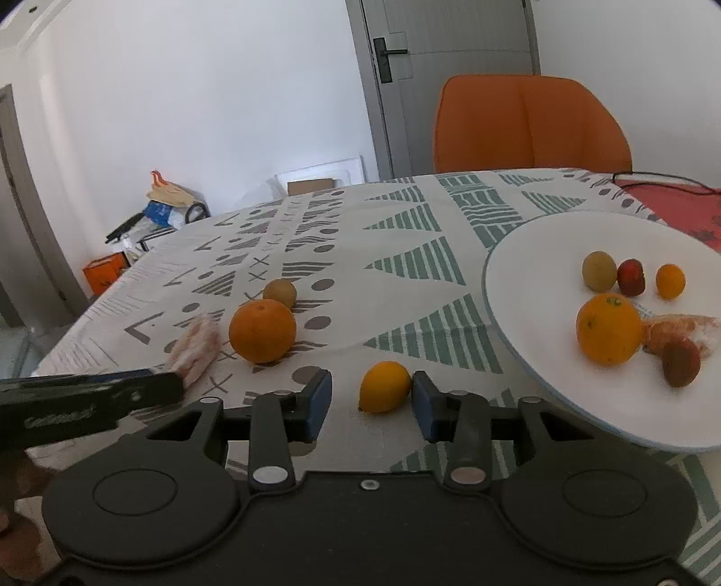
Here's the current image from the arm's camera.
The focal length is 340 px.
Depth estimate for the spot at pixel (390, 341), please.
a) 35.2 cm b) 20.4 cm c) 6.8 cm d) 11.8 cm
b
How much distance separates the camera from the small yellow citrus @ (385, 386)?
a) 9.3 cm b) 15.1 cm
b
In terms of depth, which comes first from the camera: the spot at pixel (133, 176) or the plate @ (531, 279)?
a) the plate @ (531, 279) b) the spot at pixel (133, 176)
a
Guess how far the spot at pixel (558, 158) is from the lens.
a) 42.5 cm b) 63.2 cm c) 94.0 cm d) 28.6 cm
b
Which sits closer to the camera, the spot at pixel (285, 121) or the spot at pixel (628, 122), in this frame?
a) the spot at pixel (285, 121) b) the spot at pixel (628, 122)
b
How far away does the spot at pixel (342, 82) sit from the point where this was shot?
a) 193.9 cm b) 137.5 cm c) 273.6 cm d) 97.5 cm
b
